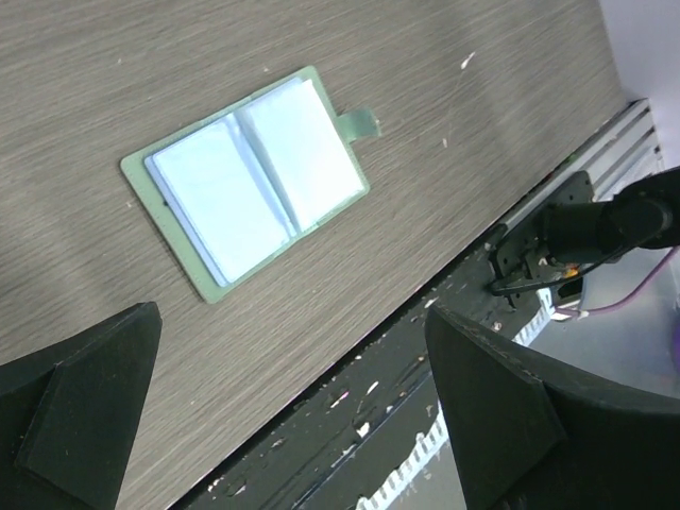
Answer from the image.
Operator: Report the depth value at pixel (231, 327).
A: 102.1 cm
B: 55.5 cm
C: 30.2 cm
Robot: C
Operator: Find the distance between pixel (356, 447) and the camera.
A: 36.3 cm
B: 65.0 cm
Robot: A
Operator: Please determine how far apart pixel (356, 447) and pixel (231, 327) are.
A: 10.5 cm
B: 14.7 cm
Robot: B
